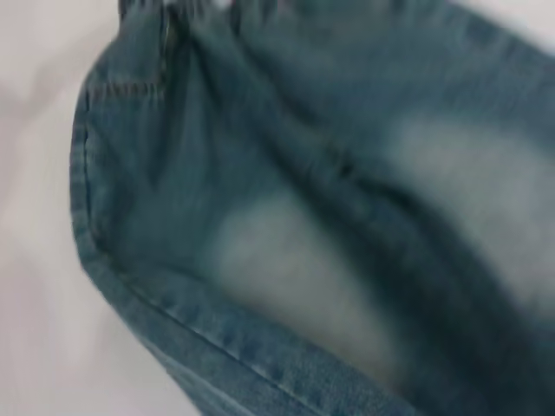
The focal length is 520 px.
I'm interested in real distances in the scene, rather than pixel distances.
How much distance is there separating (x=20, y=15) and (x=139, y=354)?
424 millimetres

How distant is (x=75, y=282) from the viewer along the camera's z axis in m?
0.349

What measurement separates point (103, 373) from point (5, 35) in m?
0.397

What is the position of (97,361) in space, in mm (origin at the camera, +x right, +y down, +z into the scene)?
(-109, 90, 311)

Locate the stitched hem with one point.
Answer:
(166, 316)

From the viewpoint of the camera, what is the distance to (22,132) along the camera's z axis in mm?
450

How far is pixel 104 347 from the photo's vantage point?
12.43 inches

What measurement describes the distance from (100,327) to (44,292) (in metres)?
0.056

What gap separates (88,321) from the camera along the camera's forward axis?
0.329m

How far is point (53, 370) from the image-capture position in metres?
0.315

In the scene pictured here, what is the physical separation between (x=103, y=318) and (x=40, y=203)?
0.125m

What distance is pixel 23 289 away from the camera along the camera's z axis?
1.171 ft

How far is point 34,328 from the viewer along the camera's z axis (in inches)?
13.24

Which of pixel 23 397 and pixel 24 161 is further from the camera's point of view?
pixel 24 161

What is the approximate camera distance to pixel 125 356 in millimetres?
307

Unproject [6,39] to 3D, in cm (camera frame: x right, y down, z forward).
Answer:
(-27.8, -17.1, 53.1)
